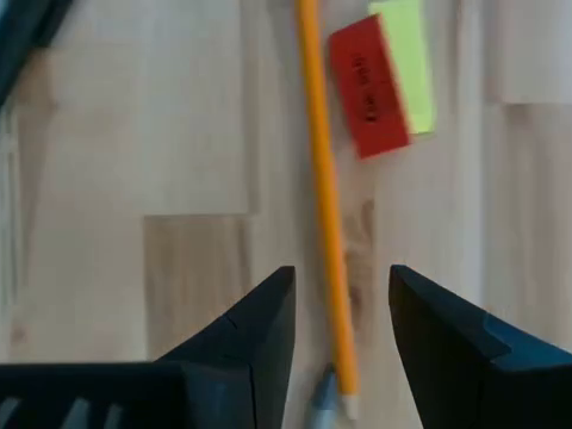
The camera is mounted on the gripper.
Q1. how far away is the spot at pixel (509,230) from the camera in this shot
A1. about 14.6 centimeters

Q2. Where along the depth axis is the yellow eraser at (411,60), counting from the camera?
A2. about 14.3 centimeters

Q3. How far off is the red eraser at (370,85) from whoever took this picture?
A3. about 13.8 centimeters

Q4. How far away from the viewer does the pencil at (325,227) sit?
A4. about 14.2 centimeters

